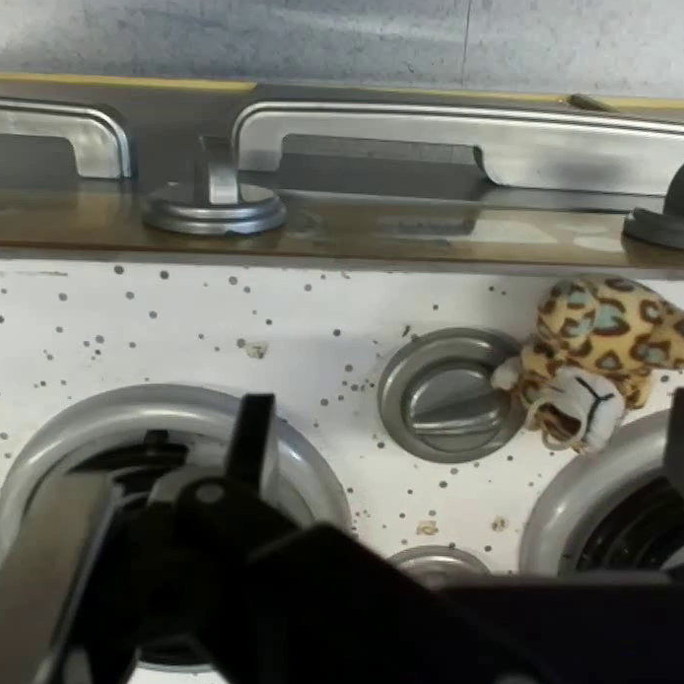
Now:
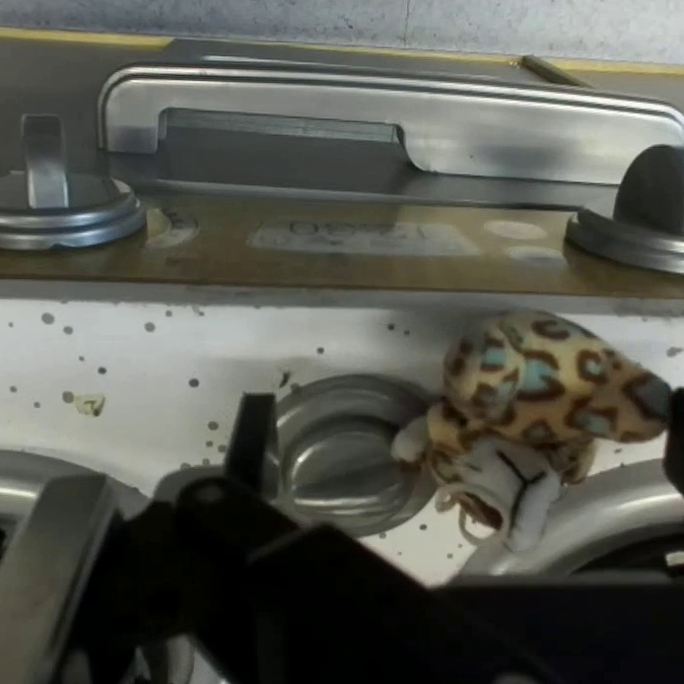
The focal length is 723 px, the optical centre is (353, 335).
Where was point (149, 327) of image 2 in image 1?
[307, 288]
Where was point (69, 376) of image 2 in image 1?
[244, 327]
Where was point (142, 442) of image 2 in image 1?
[294, 380]
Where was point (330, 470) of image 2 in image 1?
[442, 400]
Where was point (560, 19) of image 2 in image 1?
[605, 61]
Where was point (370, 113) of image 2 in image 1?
[454, 137]
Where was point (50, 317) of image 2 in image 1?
[235, 280]
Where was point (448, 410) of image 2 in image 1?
[539, 346]
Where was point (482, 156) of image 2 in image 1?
[548, 172]
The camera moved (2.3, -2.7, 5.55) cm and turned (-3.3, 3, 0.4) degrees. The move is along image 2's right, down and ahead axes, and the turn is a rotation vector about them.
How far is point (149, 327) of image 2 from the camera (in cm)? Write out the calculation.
In image 1: (307, 288)
Lens distortion: small
Without the rotation = (307, 288) rotated by (3.3, -3, -0.4) degrees = (268, 246)
Disparity in x = 268 - 149 = 119 px
Pixels from centre = 268 - 353 = -85 px
Depth = (focal length × move right - pixels from centre × move ahead) / disparity = (723 × 2.3 - (-85) × 5.55) / 119 = (1662.9 - (-471.75)) / 119 = 2134.65 / 119 = 17.9 cm
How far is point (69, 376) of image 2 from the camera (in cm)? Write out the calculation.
In image 1: (244, 327)
Lens distortion: small
Without the rotation = (244, 327) rotated by (3.3, -3, -0.4) degrees = (204, 286)
Disparity in x = 204 - 69 = 135 px
Pixels from centre = 204 - 353 = -149 px
Depth = (focal length × move right - pixels from centre × move ahead) / disparity = (723 × 2.3 - (-149) × 5.55) / 135 = (1662.9 - (-826.95)) / 135 = 2489.85 / 135 = 18.4 cm
